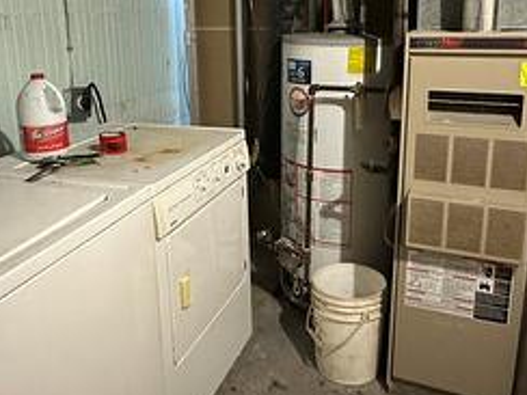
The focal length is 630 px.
From end to end, how long is the white detergent jug in meters? Answer: 0.24 m.
What is the true 3D distance from the white plastic bucket located at 346,322 to the white detergent jug located at 42,119 in meters? Answer: 1.07 m.
Guess how far the white plastic bucket is from the lens. Give it in meters. Answer: 1.90 m.
how long is the white plastic bucket actually, not in the image
Give it in meters. Answer: 0.38 m.
